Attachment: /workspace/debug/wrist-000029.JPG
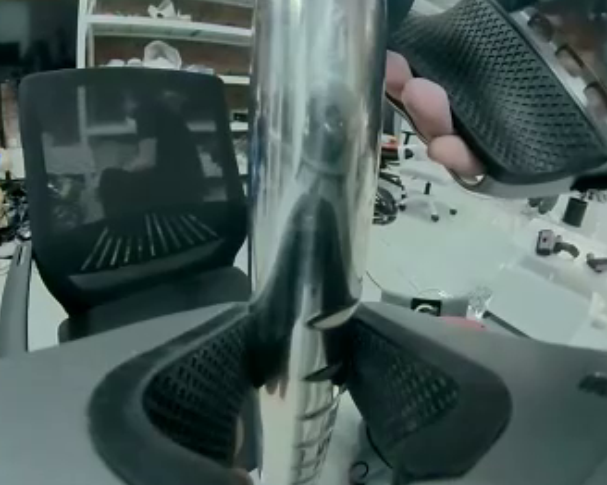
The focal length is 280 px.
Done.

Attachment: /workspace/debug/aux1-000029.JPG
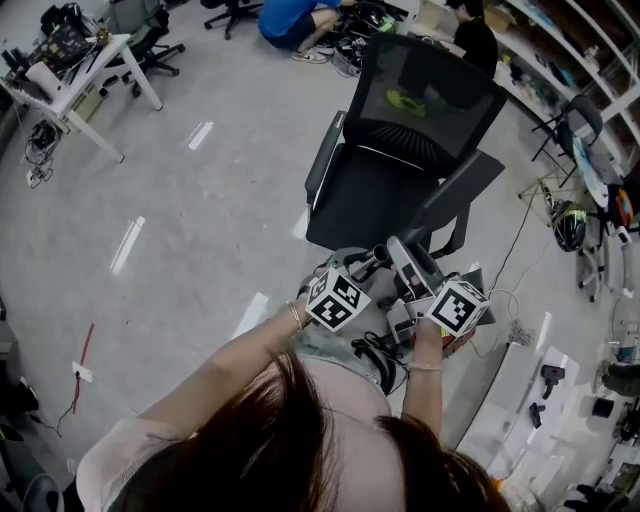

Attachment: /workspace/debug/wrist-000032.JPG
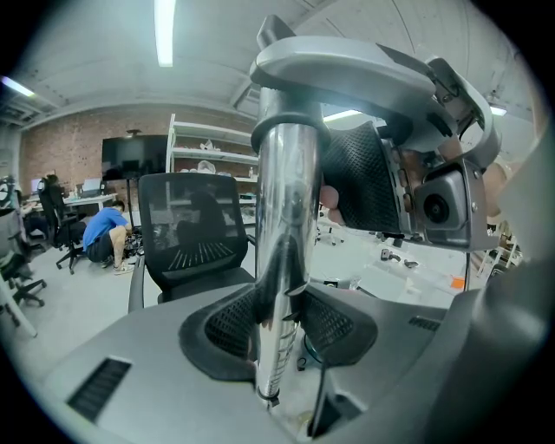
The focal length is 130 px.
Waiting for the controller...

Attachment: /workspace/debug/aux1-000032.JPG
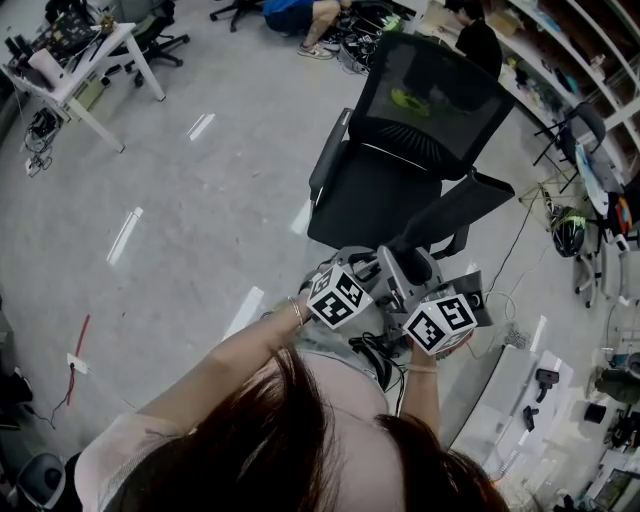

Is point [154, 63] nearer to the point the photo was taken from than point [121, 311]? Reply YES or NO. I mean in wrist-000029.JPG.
NO
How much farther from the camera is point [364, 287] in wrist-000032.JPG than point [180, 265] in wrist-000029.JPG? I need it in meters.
0.5 meters
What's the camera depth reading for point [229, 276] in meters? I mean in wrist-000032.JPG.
approximately 0.7 meters
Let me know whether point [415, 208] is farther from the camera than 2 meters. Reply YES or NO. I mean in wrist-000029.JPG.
YES
